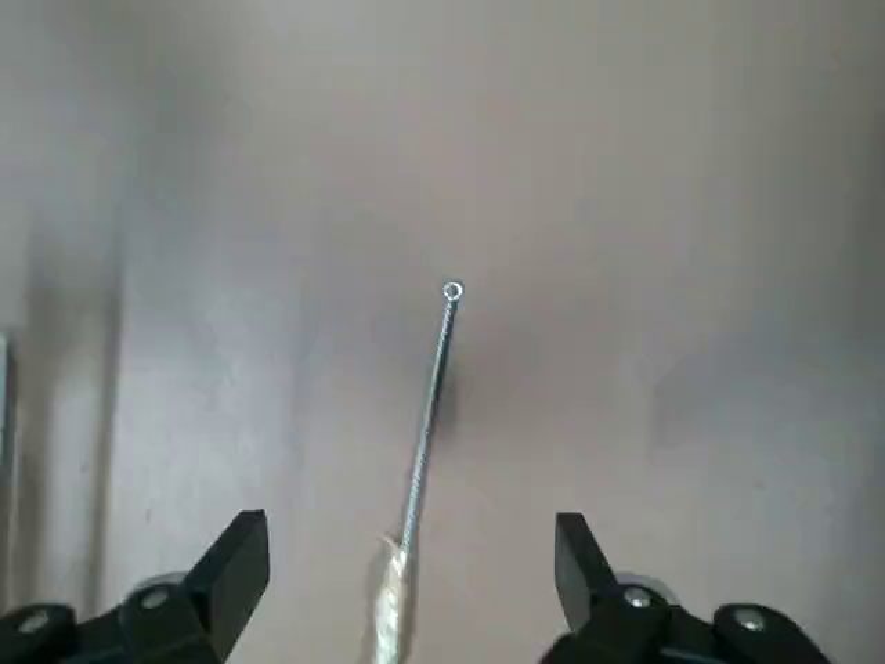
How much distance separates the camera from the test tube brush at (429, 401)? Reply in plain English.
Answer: Somewhere near 0.199 m.
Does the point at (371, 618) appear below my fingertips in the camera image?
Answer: Yes.
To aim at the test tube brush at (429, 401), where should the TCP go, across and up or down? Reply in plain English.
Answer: Move 0.003 m right and 0.024 m up to align with the test tube brush at (429, 401).
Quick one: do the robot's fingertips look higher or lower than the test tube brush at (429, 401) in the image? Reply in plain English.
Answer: The robot's fingertips are lower in the image.
